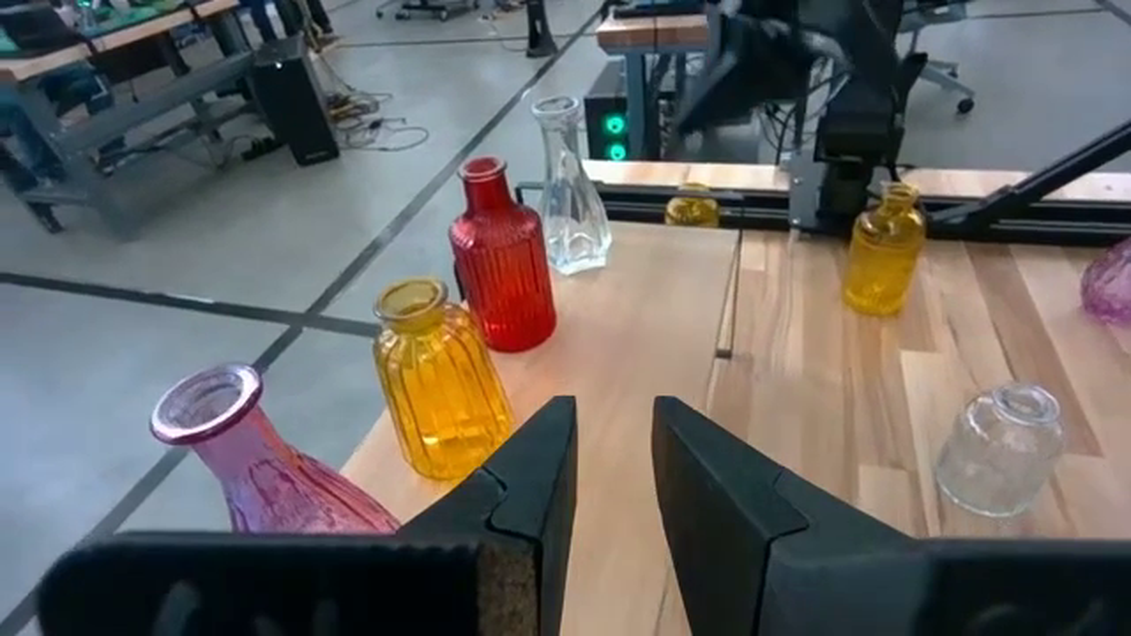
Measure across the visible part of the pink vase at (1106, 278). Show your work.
Physical span ≈ 6.5 cm
Opposite edges: (1106, 253), (1106, 320)
Span in the image = 320 - 253 = 67 px
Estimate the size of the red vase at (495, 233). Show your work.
Physical span ≈ 12.9 cm
Opposite edges: (480, 157), (519, 349)
Span in the image = √((519 - 480)² + (349 - 157)²) = 196 px
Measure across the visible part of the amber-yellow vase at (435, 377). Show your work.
Physical span ≈ 5.6 cm
Opposite edges: (385, 394), (491, 359)
Span in the image = √((491 - 385)² + (394 - 359)²) = 112 px
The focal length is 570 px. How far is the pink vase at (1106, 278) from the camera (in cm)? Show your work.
Distance = focal length × physical span / span in the image = 570 × 6.5 / 67 = 55.3 cm
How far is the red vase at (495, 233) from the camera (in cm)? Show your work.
Distance = focal length × physical span / span in the image = 570 × 12.9 / 196 = 37.5 cm
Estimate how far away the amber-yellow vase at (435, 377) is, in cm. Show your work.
Distance = focal length × physical span / span in the image = 570 × 5.6 / 112 = 28.5 cm
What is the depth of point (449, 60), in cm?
492.4
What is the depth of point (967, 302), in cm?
59.5
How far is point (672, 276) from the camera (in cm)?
44.5
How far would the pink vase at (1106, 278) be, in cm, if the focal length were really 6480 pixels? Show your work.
Distance = focal length × physical span / span in the image = 6480 × 6.5 / 67 = 628.7 cm
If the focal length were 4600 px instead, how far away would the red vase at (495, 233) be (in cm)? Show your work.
Distance = focal length × physical span / span in the image = 4600 × 12.9 / 196 = 302.8 cm
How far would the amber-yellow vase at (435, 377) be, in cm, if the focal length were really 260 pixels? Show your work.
Distance = focal length × physical span / span in the image = 260 × 5.6 / 112 = 13.0 cm
